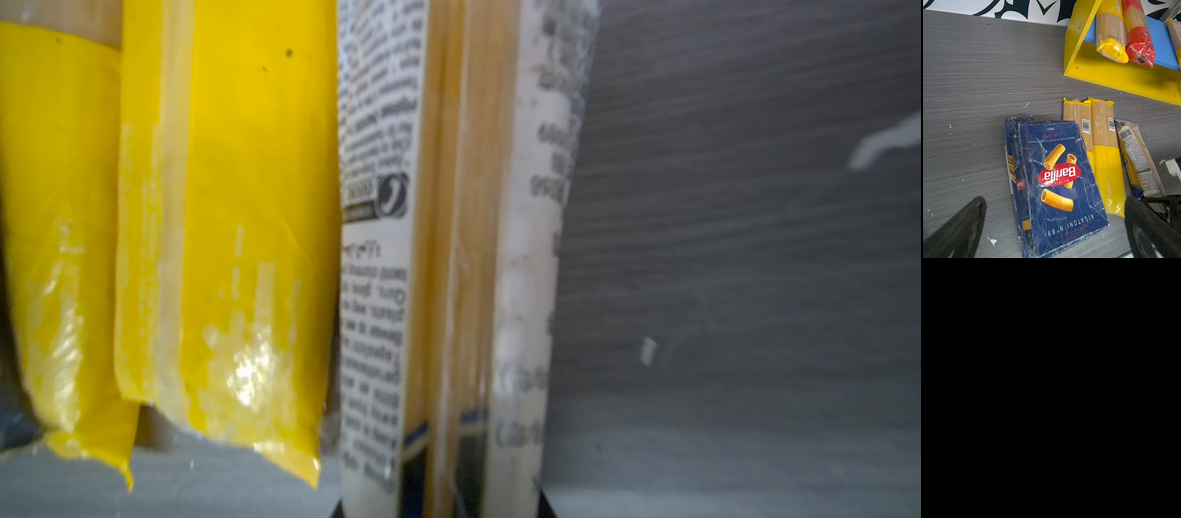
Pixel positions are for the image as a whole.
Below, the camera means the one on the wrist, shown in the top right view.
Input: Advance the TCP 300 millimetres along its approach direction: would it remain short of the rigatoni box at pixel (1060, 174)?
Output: no
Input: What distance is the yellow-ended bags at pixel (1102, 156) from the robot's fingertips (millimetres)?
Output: about 318 millimetres
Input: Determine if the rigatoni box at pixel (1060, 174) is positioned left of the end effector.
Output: no
